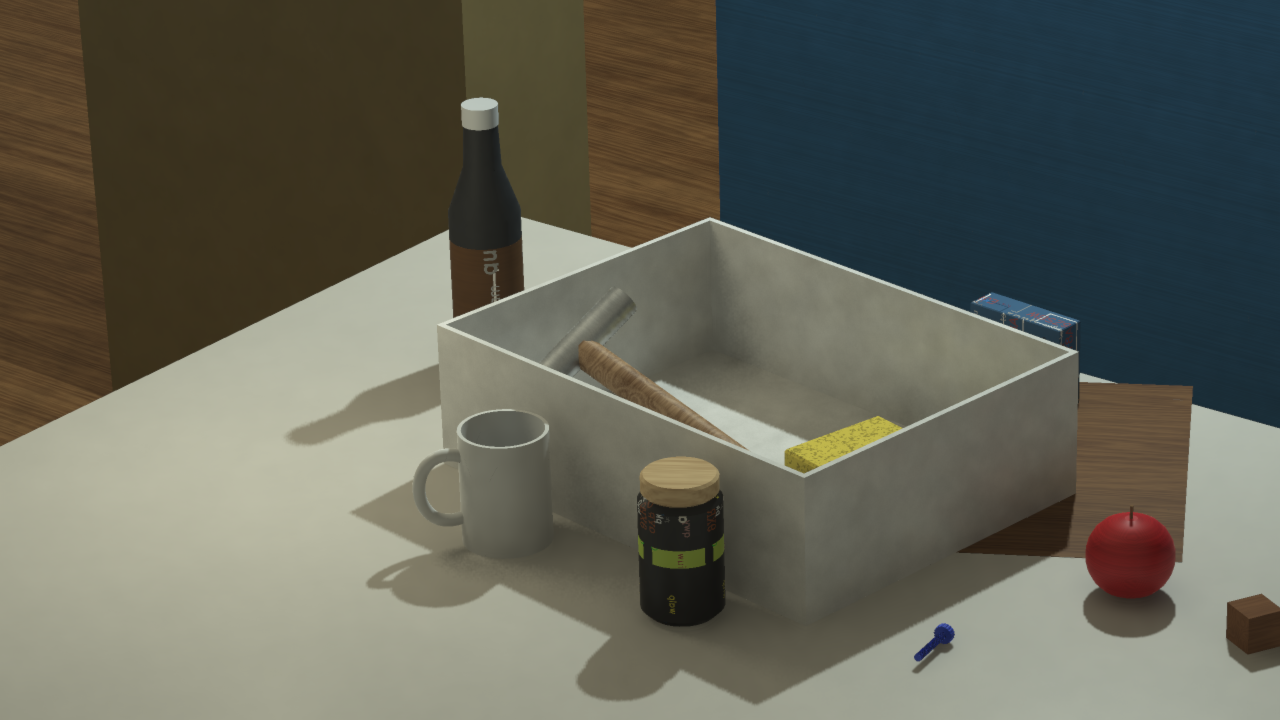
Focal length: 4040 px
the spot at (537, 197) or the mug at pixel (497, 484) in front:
the mug at pixel (497, 484)
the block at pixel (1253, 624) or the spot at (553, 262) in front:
the block at pixel (1253, 624)
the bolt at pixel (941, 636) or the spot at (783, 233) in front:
the bolt at pixel (941, 636)
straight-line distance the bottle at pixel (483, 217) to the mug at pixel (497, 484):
1.1 ft
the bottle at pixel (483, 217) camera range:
10.8 ft
